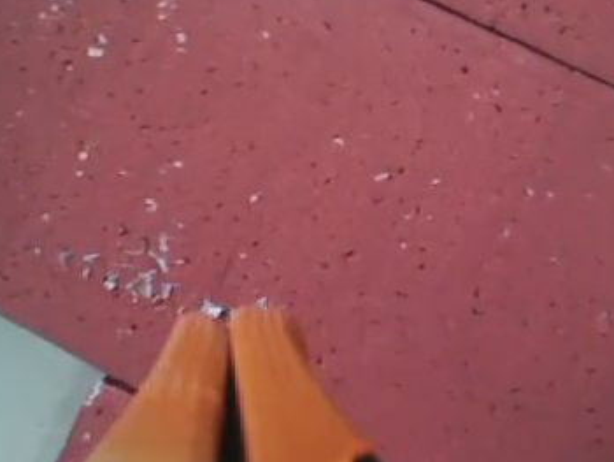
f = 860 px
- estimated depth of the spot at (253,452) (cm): 8.5
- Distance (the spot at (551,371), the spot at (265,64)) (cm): 10.2
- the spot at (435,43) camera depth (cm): 21.2
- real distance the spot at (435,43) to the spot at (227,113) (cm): 5.5
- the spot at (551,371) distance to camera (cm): 21.9
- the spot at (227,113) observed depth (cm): 21.7
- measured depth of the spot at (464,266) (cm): 21.8
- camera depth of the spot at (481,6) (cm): 21.1
